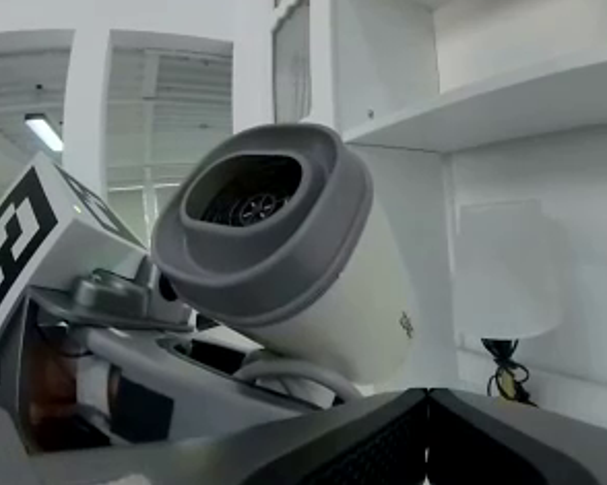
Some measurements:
Let me know whether pixel (407, 213) is farther from the camera than 20 cm.
Answer: yes
Measured from the camera, is pixel (568, 356) farther than pixel (426, 44)?
Answer: no
What's the depth of pixel (318, 71) in this frame? Answer in centimeters. Leave out the unit.
Answer: 47.0
Tell me which of pixel (601, 186) and pixel (168, 81) is more distant from the lens.
Answer: pixel (168, 81)
Determine the distance from pixel (203, 19) to pixel (601, 186). Answer in centimeters. Leave out the unit.
Answer: 236.1
